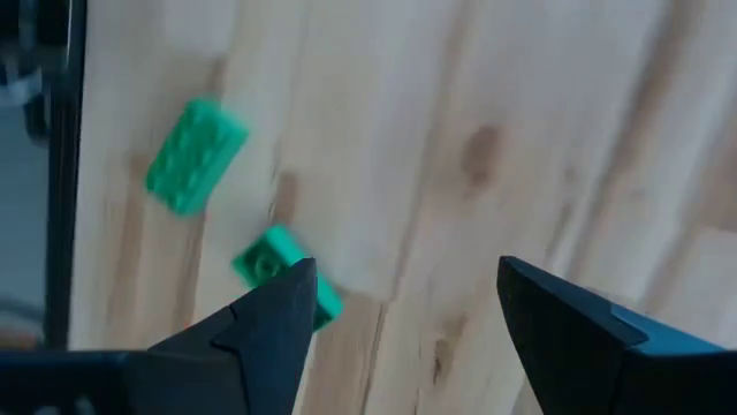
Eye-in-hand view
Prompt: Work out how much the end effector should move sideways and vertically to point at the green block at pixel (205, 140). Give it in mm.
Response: 105 millimeters to the left, 18 millimeters up.

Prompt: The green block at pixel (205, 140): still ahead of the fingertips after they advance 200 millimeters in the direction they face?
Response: No.

